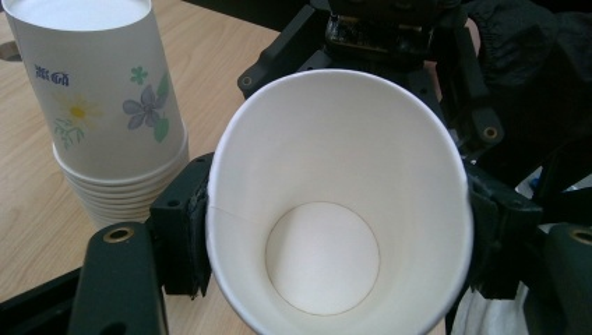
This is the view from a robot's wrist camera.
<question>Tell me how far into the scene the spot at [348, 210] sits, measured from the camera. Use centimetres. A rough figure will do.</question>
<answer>11 cm</answer>
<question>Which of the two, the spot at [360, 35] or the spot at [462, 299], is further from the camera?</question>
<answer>The spot at [462, 299]</answer>
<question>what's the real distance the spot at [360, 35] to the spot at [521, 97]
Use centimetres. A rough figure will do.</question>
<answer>17 cm</answer>
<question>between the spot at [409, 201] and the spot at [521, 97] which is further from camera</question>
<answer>The spot at [521, 97]</answer>
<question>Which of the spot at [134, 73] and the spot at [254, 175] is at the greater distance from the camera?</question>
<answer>The spot at [134, 73]</answer>
